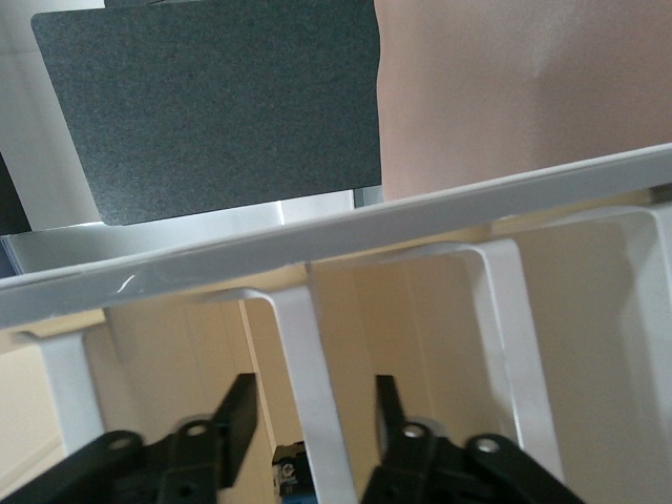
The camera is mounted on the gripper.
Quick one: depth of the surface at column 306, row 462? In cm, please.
~18.9 centimetres.
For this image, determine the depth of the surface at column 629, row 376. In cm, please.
~17.1 centimetres.
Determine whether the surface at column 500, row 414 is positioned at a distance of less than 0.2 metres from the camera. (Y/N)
Y.
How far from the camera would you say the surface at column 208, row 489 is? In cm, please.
~8.5 centimetres.
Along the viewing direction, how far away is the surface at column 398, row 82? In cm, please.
~46.0 centimetres.
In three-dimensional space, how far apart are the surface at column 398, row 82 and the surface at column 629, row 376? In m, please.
~0.385 metres.
